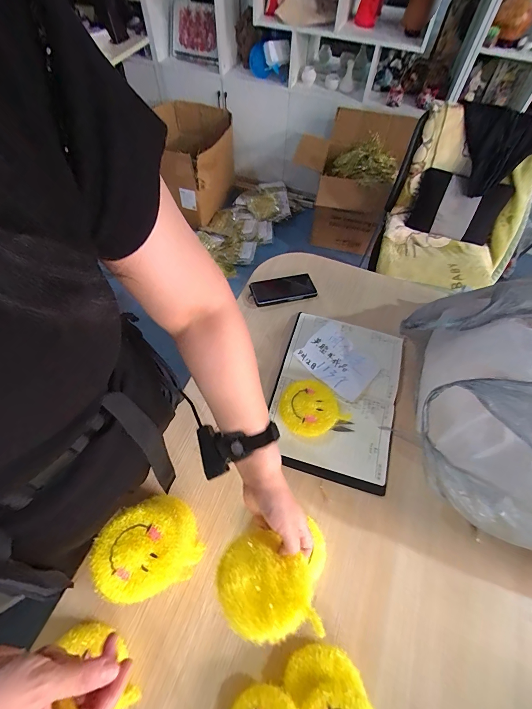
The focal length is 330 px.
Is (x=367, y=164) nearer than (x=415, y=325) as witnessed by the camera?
No

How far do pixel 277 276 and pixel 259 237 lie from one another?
45.64 inches

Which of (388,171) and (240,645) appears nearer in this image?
(240,645)

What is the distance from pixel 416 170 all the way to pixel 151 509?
153.9cm

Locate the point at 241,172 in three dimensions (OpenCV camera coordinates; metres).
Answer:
(-0.168, -1.253, 2.239)

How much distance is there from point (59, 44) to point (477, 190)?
1.559m

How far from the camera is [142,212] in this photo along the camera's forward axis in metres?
0.239

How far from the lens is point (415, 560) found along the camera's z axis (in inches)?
21.86

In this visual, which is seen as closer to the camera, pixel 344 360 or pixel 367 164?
pixel 344 360

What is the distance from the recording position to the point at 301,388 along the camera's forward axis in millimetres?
681

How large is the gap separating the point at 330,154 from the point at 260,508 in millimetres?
1923

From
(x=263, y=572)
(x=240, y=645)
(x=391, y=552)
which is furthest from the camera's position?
(x=391, y=552)

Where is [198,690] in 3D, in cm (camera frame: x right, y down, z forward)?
(-9.7, 48.5, 47.0)

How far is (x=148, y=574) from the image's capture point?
17.42 inches

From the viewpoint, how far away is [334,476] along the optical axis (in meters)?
0.626

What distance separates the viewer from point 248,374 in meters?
0.392

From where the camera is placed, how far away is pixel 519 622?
0.526 metres

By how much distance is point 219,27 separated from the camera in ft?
5.625

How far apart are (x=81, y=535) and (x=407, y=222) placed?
1545 millimetres

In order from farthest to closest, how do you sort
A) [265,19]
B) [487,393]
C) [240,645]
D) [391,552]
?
[265,19] > [391,552] > [240,645] > [487,393]

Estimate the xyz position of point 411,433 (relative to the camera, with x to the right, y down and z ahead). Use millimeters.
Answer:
(294, 160, 656)

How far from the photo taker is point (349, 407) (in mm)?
681

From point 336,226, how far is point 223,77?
110.0cm
